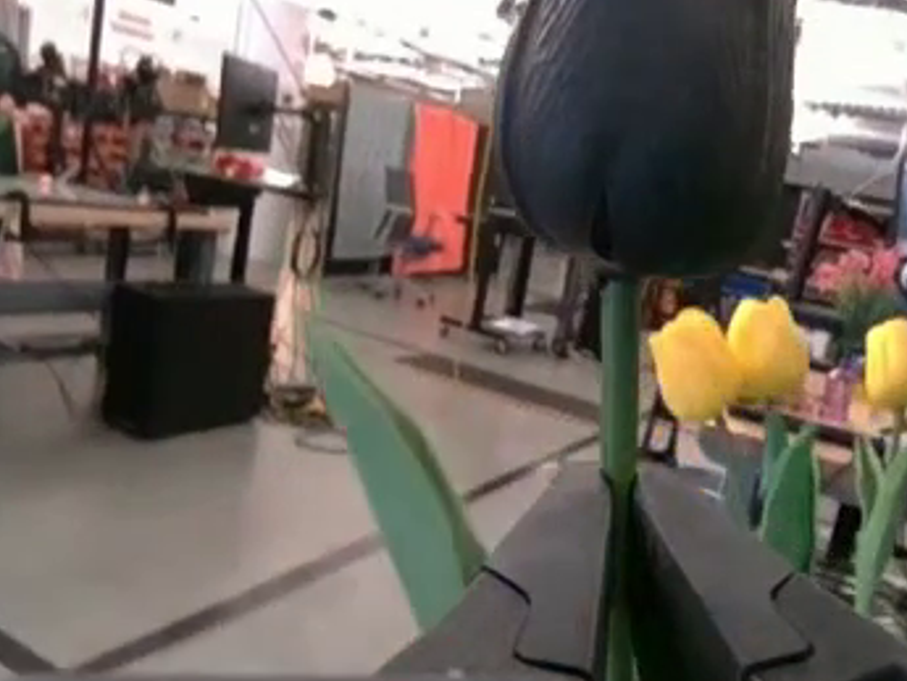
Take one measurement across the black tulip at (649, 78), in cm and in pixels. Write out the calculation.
True size: about 3.3 cm
Edge pixels: (498, 78), (792, 78)
Apparent size = 792 - 498 = 294 px
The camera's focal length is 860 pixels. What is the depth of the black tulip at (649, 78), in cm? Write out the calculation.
Distance = focal length * true size / apparent size = 860 * 3.3 / 294 = 9.7 cm
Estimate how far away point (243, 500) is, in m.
3.04
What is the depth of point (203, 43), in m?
4.65
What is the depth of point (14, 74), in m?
3.06
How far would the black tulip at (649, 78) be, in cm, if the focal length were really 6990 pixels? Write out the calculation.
Distance = focal length * true size / apparent size = 6990 * 3.3 / 294 = 78.5 cm
